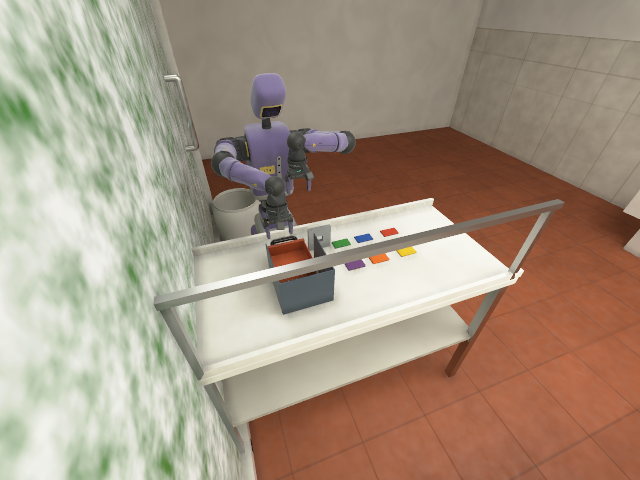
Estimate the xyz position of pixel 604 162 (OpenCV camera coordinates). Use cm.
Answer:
(272.3, -74.2, 279.6)

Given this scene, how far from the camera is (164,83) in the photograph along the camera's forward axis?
1.40 meters

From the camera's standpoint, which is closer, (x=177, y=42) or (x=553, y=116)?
(x=177, y=42)

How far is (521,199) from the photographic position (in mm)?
2861

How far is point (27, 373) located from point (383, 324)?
818mm

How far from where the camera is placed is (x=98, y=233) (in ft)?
1.28

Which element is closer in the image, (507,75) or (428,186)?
(428,186)

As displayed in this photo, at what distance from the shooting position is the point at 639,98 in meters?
2.48

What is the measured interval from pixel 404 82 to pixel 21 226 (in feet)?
14.39

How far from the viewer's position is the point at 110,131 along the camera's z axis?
52.2 cm

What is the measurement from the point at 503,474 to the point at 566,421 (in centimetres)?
43.2

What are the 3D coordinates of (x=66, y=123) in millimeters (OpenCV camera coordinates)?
(-322, -148, 371)

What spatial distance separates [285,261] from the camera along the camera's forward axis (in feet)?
3.48

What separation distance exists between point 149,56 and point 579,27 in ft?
12.26

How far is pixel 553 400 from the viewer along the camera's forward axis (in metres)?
1.42

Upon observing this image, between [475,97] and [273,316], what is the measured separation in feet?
14.43

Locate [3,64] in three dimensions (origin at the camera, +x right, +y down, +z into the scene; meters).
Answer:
(-0.299, -0.166, 0.276)

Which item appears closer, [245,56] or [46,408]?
[46,408]

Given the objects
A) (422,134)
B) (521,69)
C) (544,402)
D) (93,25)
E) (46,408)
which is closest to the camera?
(46,408)

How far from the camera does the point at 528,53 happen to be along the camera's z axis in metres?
3.23

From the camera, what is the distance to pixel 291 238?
1114 millimetres

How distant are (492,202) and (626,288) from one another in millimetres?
1164

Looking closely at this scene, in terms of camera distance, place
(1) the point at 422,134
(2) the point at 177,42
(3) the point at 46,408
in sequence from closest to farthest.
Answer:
(3) the point at 46,408
(2) the point at 177,42
(1) the point at 422,134
